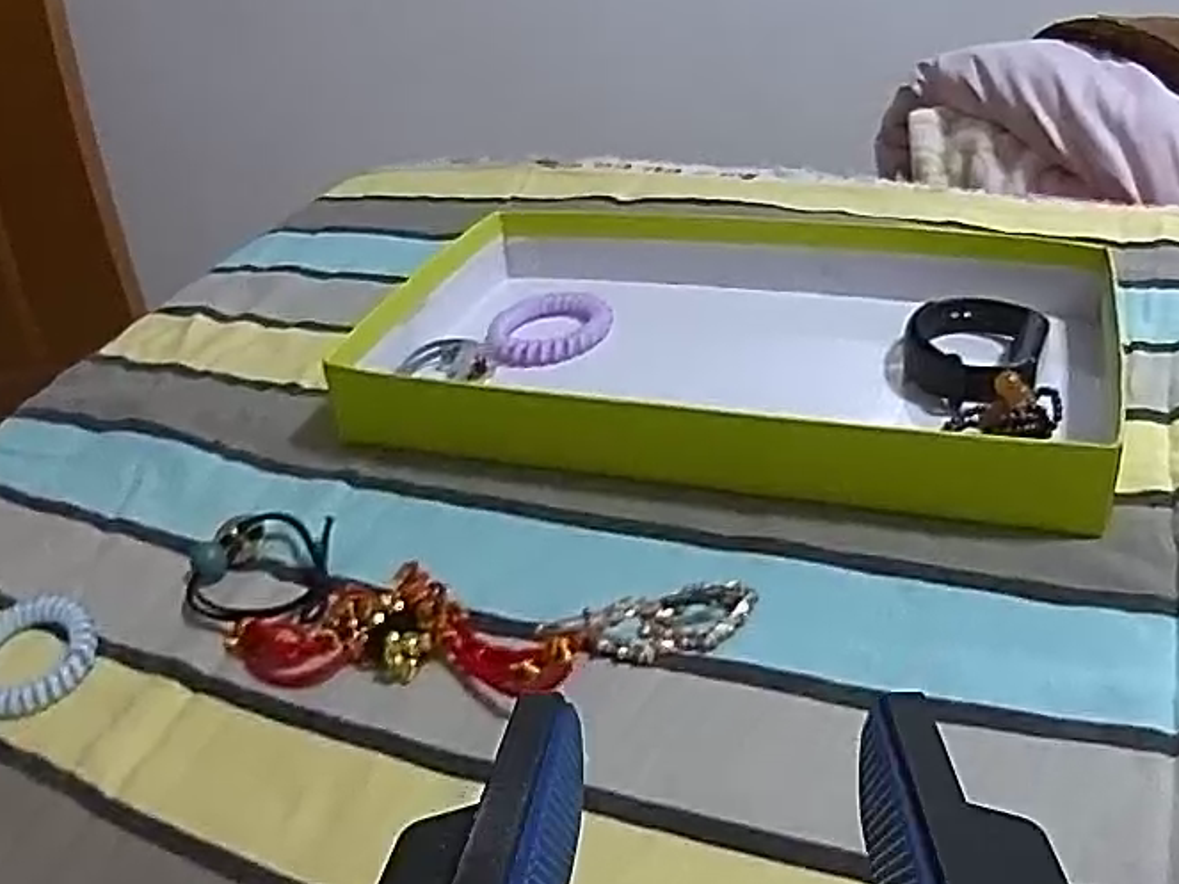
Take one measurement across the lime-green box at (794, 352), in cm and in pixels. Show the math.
Actual span ≈ 29.2 cm
Edges: (380, 301), (1121, 394)
Span in pixels = √((1121 − 380)² + (394 − 301)²) = 747 px
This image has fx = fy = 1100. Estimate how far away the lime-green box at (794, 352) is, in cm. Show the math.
Depth = focal length × actual span / span in pixels = 1100 × 29.2 / 747 = 43.0 cm
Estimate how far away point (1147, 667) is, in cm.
27.7
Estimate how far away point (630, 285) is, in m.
0.489
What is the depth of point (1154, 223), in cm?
50.4
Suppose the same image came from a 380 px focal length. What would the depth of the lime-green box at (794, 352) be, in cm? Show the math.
Depth = focal length × actual span / span in pixels = 380 × 29.2 / 747 = 14.9 cm
